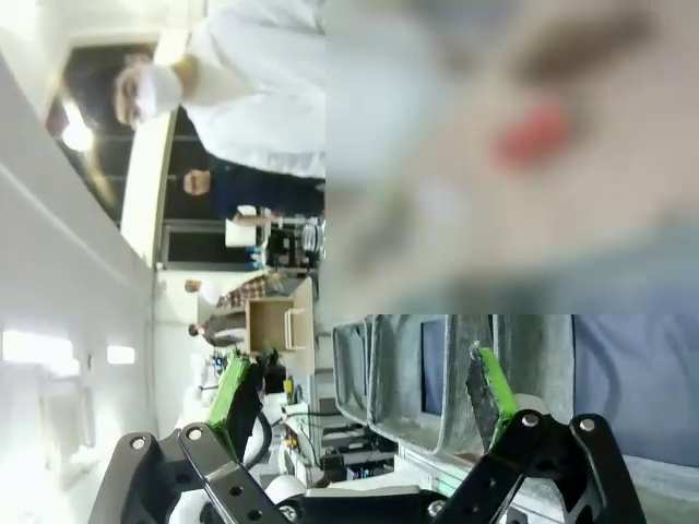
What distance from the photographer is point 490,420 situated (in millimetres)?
110

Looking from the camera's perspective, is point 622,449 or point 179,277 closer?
point 622,449

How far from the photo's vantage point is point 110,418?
135.21 inches

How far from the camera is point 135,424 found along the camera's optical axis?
4124 mm

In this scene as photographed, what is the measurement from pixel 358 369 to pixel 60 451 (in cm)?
286.3

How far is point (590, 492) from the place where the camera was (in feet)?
0.237

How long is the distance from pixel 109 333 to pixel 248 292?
187.4 centimetres

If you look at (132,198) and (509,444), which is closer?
(509,444)

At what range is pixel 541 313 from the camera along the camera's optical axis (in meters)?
0.398

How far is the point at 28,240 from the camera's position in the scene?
220.3 centimetres

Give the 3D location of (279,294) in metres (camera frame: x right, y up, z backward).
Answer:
(-0.925, -0.316, -5.084)

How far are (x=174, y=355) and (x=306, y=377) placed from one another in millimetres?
3807

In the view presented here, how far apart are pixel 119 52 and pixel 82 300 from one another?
3.002 metres

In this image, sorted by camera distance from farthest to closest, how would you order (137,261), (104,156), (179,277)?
(179,277) → (137,261) → (104,156)

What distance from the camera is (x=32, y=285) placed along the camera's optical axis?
2.245 meters

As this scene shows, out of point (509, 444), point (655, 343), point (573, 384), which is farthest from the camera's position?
point (573, 384)

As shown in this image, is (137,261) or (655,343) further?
(137,261)

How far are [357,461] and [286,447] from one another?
1.854 ft

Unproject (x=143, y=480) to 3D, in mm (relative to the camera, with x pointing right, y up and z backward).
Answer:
(-53, -54, -82)

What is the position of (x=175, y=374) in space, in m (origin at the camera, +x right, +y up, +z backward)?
(-2.528, -1.519, -5.215)

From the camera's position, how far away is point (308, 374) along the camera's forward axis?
7.472 ft

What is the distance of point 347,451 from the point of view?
8.006ft

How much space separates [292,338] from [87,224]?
8.306 ft
